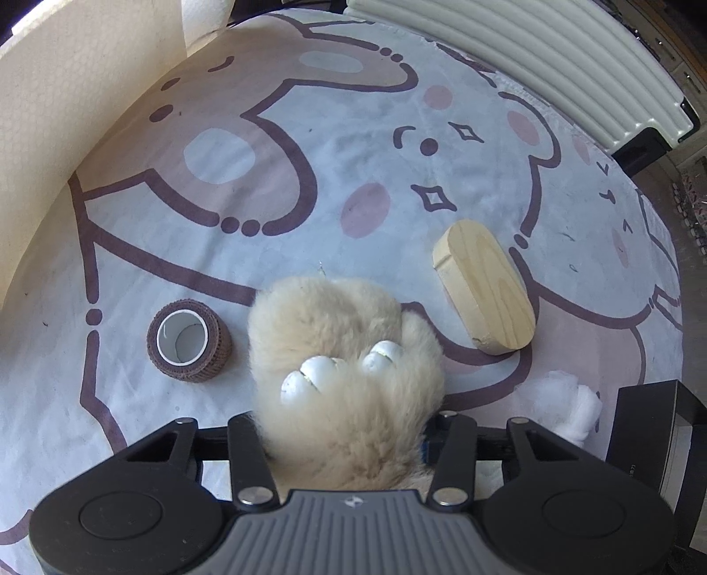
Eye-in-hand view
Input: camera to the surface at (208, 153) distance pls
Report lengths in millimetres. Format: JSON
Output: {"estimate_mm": 201}
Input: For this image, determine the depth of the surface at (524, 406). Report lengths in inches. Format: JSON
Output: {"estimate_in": 8.3}
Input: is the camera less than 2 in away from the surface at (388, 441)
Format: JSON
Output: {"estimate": false}
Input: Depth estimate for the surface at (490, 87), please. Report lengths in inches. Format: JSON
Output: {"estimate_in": 11.1}
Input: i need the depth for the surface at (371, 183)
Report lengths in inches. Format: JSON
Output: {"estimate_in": 8.8}
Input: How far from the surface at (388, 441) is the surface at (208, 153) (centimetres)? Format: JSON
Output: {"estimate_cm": 22.6}
